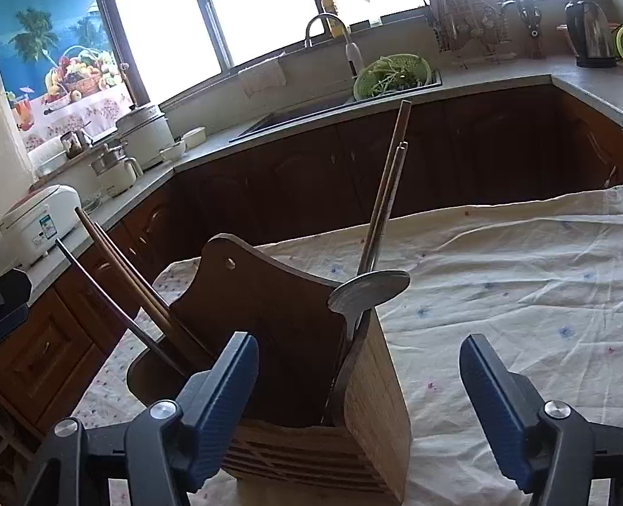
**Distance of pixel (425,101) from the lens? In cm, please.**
About 99 centimeters.

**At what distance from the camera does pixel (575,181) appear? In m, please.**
Close to 0.82 meters.

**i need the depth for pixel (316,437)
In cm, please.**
I'd say 15 centimeters.

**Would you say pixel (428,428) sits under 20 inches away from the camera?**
Yes.

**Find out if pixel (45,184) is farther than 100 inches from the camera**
No.

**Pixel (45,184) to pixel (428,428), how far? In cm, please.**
roughly 176 centimeters

